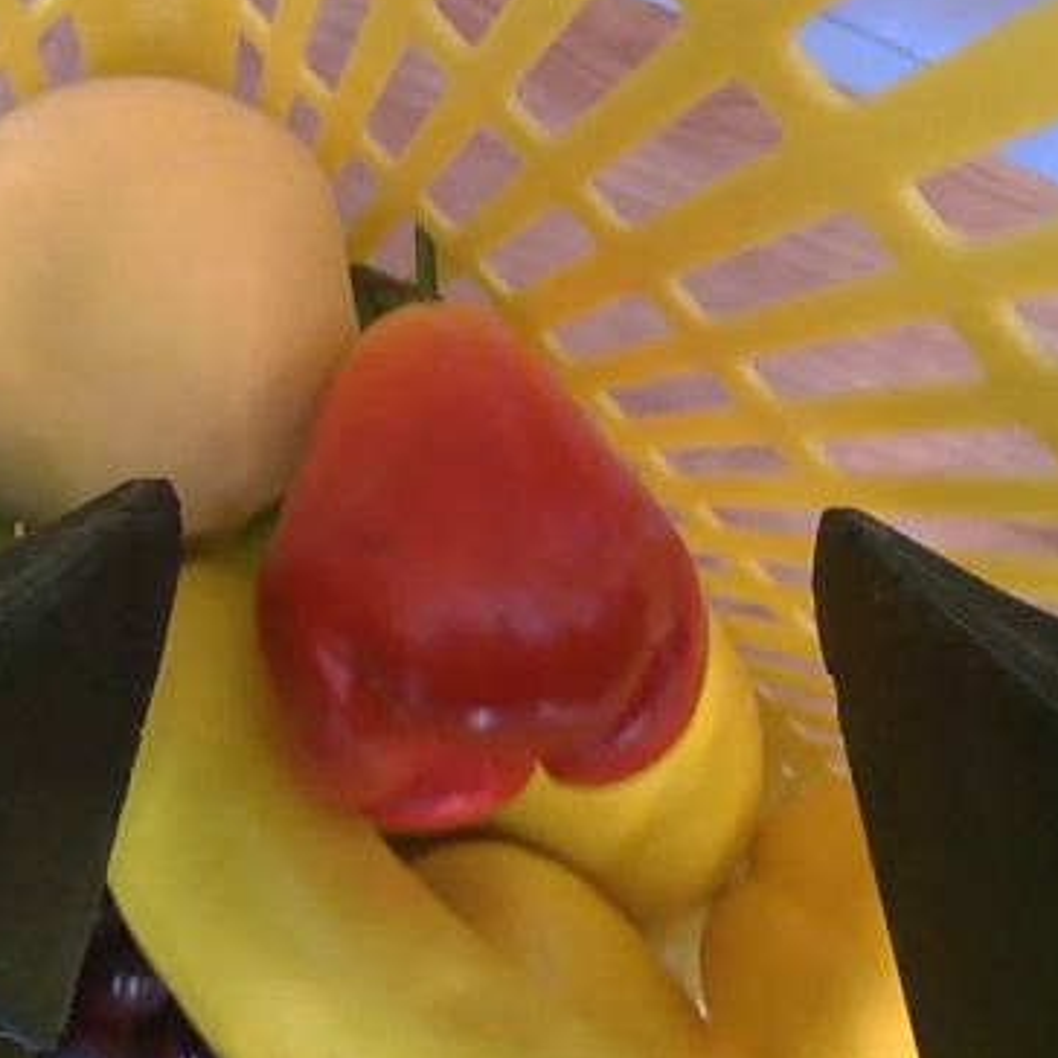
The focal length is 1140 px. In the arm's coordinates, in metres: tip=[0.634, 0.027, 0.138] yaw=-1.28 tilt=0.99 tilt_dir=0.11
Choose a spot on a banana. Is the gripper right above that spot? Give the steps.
Banana: at (300, 946)
Spot straight below the gripper: (491, 523)
Gap right in the picture ≈ -0.022 m
Gap up in the picture ≈ -0.056 m
Picture right, in the arm's axes = (cos(yaw), sin(yaw)) = (cos(-1.28), sin(-1.28)) = (0.287, -0.958)
Picture up, in the arm's axes = (-sin(yaw), cos(yaw)) = (0.958, 0.287)
Move = gap right × picture right + gap up × picture up = -0.022 × (0.287, -0.958) + (-0.056) × (0.958, 0.287) = (-0.060, 0.005) m
Goal = tip + move = (0.634, 0.027) + (-0.060, 0.005) = (0.574, 0.032) m
Distance to move = √((-0.060)² + 0.005²) = 0.060 m
Lined up (within 0.02 m)? 0.060 ≥ 0.02, so no
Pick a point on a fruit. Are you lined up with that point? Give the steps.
Fruit: at (108, 300)
Spot straight below the gripper: (491, 523)
Gap right in the picture ≈ -0.051 m
Gap up in the picture ≈ 0.031 m
Picture right, in the arm's axes = (cos(yaw), sin(yaw)) = (cos(-1.28), sin(-1.28)) = (0.287, -0.958)
Picture up, in the arm's axes = (-sin(yaw), cos(yaw)) = (0.958, 0.287)
Move = gap right × picture right + gap up × picture up = -0.051 × (0.287, -0.958) + 0.031 × (0.958, 0.287) = (0.015, 0.058) m
Goal = tip + move = (0.634, 0.027) + (0.015, 0.058) = (0.649, 0.085) m
Distance to move = √(0.015² + 0.058²) = 0.060 m
Lined up (within 0.02 m)? 0.060 ≥ 0.02, so no
